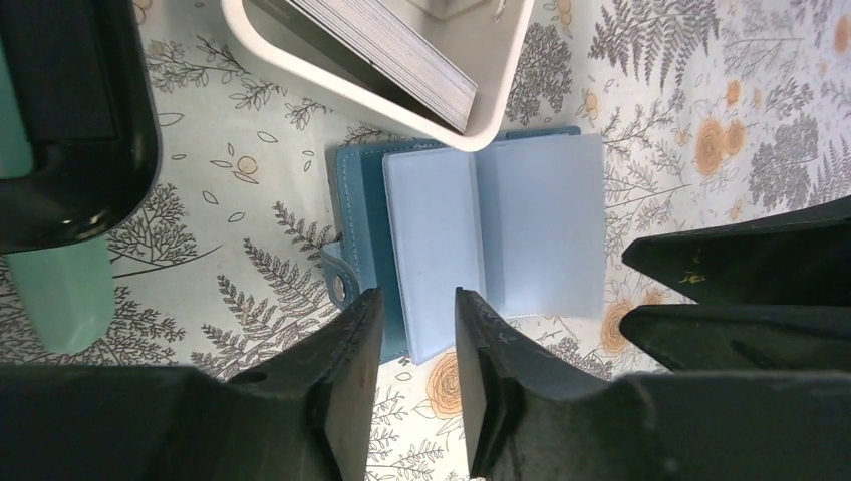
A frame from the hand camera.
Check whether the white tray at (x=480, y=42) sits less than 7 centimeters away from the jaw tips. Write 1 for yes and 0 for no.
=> 0
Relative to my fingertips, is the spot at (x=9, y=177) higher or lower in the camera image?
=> The spot at (x=9, y=177) is higher in the camera image.
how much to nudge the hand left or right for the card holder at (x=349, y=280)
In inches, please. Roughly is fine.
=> Estimate: 1 inch left.
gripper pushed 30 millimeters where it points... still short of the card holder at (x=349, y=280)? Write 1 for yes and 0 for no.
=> 0
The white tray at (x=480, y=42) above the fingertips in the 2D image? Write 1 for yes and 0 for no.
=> 1.
